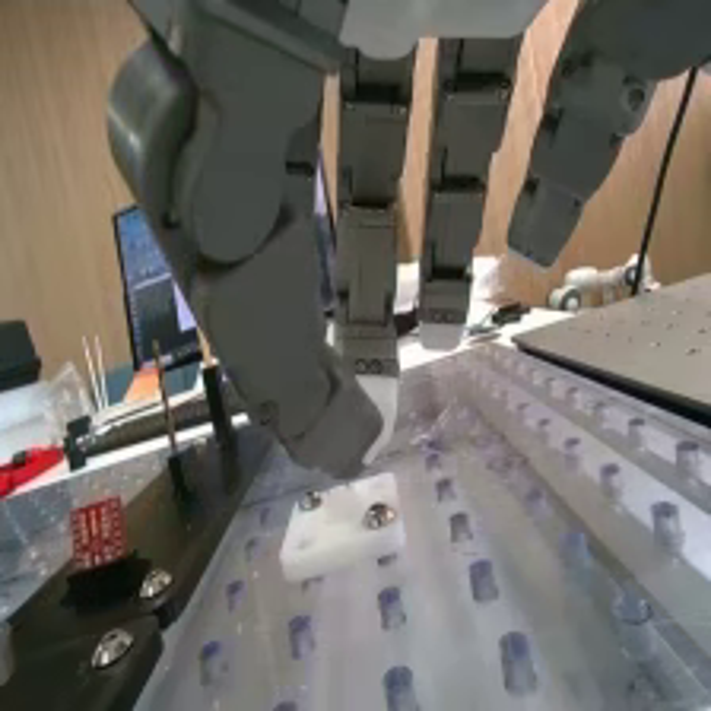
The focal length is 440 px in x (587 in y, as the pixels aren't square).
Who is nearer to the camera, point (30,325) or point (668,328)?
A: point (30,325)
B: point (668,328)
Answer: B
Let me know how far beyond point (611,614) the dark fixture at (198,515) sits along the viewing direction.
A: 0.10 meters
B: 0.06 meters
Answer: A
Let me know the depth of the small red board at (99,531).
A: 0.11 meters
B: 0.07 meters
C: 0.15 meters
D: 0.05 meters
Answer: C
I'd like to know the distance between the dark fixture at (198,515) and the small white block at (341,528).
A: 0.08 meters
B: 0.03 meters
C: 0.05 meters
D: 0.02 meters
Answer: A
